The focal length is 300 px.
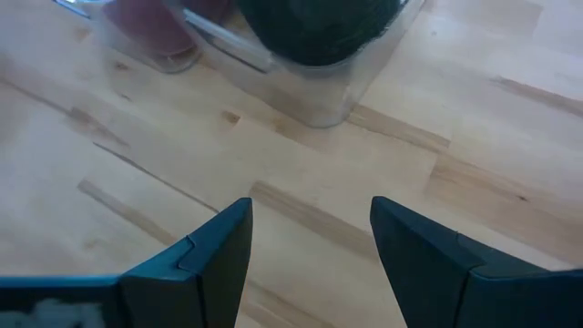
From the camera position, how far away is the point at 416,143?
0.251 m

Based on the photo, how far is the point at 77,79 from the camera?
1.056ft

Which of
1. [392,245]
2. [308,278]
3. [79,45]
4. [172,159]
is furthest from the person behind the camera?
[79,45]

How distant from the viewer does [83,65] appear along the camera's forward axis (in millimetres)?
327

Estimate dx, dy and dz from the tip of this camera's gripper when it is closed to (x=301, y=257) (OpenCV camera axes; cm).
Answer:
(-0.1, 5.6, 12.6)

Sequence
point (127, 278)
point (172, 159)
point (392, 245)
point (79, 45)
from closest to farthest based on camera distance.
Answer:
point (127, 278)
point (392, 245)
point (172, 159)
point (79, 45)

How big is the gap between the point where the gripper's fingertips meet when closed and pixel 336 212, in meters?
0.138

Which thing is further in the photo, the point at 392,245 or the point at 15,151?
the point at 15,151

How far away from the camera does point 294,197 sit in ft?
0.822

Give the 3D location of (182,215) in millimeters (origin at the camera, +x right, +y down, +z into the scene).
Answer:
(-93, 46, 259)

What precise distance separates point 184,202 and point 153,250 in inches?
1.85

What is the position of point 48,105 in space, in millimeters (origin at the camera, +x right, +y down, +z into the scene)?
(-260, -63, 317)

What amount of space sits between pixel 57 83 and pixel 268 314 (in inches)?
12.99

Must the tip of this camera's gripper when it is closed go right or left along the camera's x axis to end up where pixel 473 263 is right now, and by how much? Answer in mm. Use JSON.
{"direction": "right", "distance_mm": 28}

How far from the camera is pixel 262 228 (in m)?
0.246

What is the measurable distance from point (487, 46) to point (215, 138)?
0.265m

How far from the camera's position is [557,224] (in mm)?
217

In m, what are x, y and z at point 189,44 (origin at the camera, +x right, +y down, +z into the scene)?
(-0.104, -0.124, 0.308)

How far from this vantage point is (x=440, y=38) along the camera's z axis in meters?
0.278

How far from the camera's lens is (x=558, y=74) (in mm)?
252

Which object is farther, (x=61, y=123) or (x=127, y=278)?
(x=61, y=123)

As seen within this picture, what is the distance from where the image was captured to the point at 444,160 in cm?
24.3

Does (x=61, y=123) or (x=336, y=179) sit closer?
(x=336, y=179)

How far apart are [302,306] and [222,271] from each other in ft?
0.580

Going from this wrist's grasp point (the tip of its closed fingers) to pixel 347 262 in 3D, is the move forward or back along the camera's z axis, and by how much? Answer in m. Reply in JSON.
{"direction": "forward", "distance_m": 0.120}

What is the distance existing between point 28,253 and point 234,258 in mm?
297

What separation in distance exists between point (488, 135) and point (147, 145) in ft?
1.001
